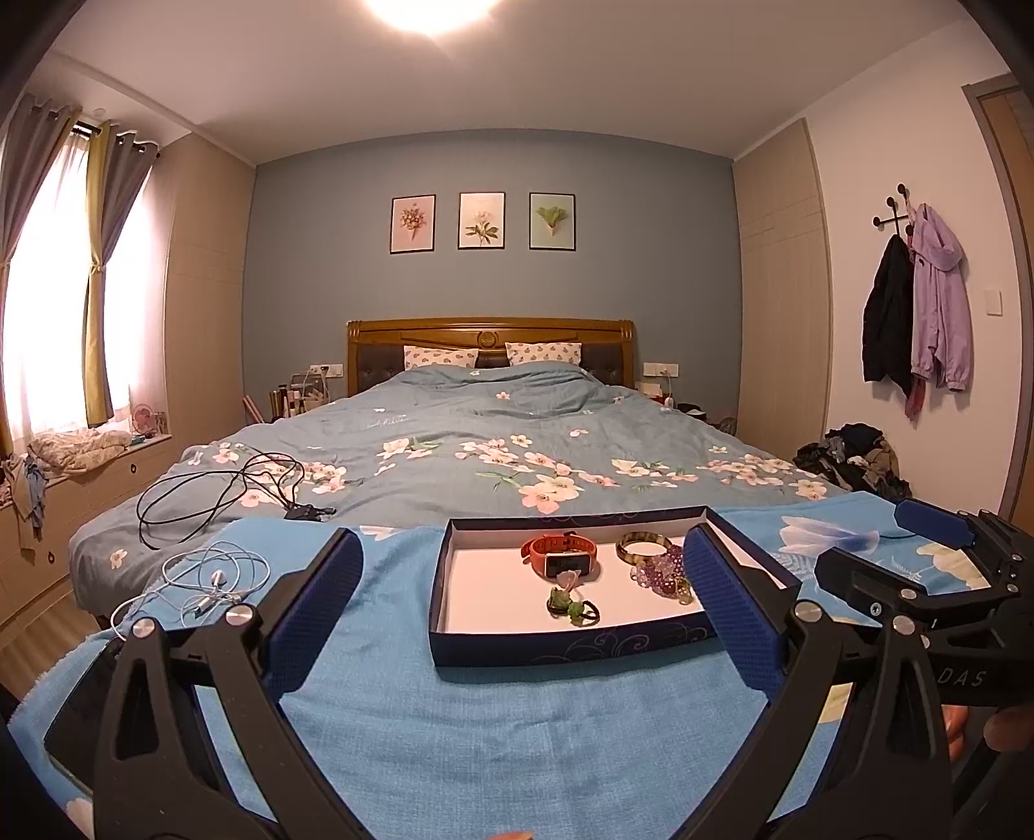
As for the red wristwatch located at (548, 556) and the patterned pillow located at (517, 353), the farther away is the patterned pillow.
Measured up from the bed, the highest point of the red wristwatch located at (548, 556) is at 2.9 cm.
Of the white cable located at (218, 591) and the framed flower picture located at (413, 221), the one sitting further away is the framed flower picture.
